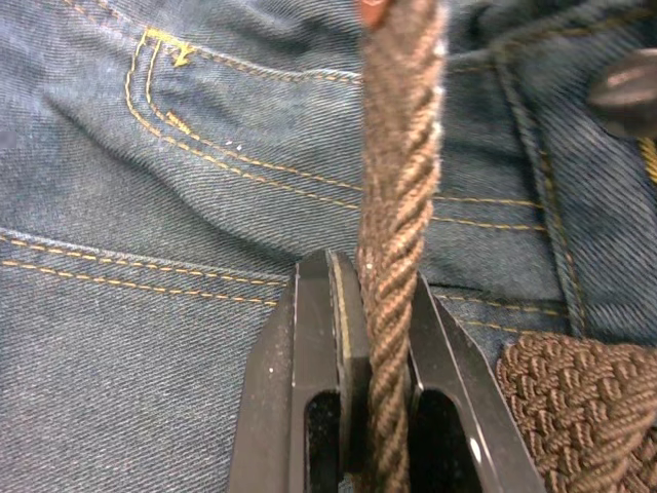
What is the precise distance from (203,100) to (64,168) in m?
0.04

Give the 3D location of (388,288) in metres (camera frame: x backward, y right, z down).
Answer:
(-0.061, 0.009, 0.006)

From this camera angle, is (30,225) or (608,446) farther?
(30,225)

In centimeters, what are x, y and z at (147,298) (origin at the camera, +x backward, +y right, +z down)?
(-9.6, -4.3, 1.2)

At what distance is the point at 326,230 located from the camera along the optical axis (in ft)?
0.33

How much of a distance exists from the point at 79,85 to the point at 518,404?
0.13 m

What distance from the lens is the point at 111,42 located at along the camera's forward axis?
11.4 cm

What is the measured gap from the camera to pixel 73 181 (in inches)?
4.09

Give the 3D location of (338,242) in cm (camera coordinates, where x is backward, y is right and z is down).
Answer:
(-9.8, 0.3, -0.1)

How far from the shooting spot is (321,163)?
103 millimetres

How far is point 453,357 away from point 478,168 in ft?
0.17

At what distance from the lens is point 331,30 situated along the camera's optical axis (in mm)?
113

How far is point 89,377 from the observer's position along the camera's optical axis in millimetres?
89

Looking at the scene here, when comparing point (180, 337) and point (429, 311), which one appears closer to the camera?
point (429, 311)

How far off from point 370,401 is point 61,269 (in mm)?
83

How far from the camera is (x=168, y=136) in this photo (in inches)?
4.19

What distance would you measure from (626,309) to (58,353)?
12.4 cm

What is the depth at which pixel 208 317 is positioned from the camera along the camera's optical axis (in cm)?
9.5

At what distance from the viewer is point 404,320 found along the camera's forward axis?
61 millimetres

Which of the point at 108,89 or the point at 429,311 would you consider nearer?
the point at 429,311

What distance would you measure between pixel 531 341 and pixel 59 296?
10.8 cm
